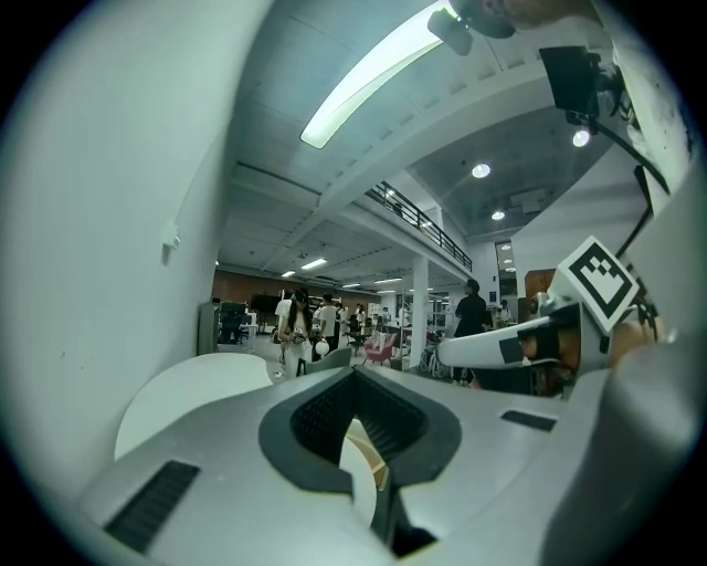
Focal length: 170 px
Measured point to point, the surface at (x=270, y=356) and the surface at (x=458, y=178) are 6.89 m apart.
The camera sees the surface at (x=376, y=206) at a depth of 2.47 m.
The surface at (x=386, y=285) is farther from the camera than the surface at (x=320, y=363) by 4.37 m.
From the viewpoint of this photo, the surface at (x=482, y=201) is 4.35 m away.
The range from the camera to the surface at (x=458, y=178) is 3.70 m.
Looking through the camera, the surface at (x=368, y=207) is about 2.39 m away.
The depth at the surface at (x=270, y=356) is 3.73 m.
